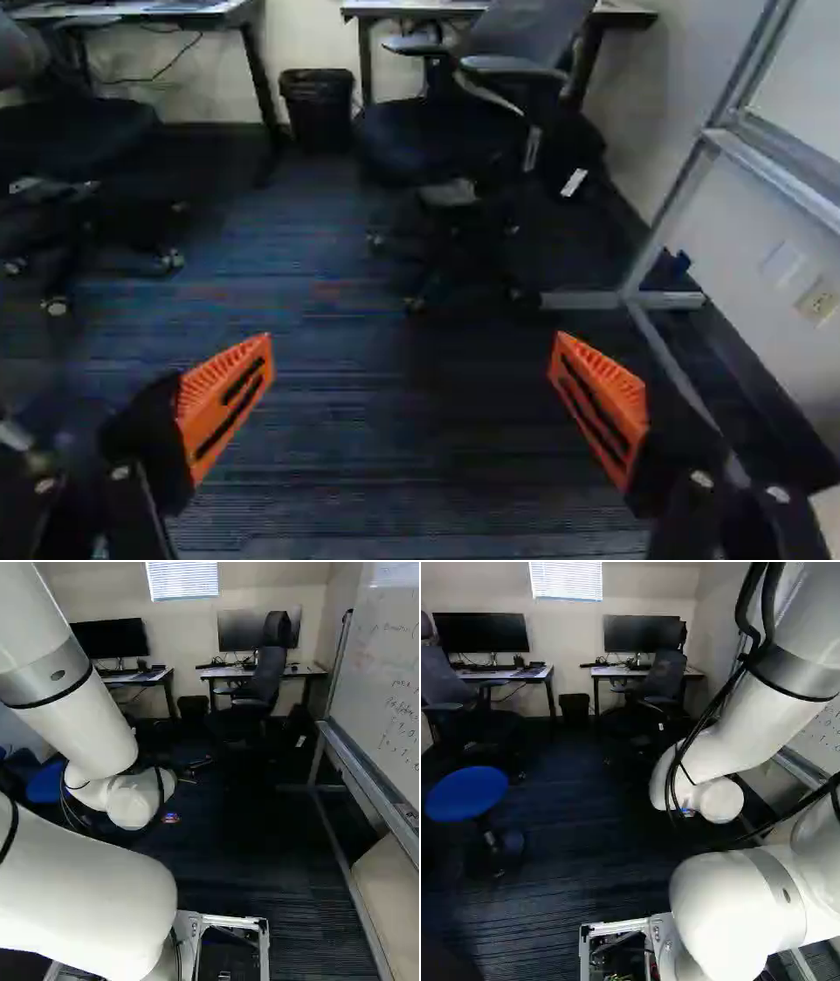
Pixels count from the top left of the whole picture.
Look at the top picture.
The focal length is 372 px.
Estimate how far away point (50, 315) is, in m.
1.24
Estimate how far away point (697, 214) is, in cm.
124.4
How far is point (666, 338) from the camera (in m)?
1.19
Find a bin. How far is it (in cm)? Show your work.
Location: (315, 106)
Edges: (317, 69), (317, 151)
Apparent size = 151 - 69 = 82 px
Real size ≈ 42.5 cm
Depth = focal length · real size / apparent size = 372 · 42.5 / 82 = 192.8 cm
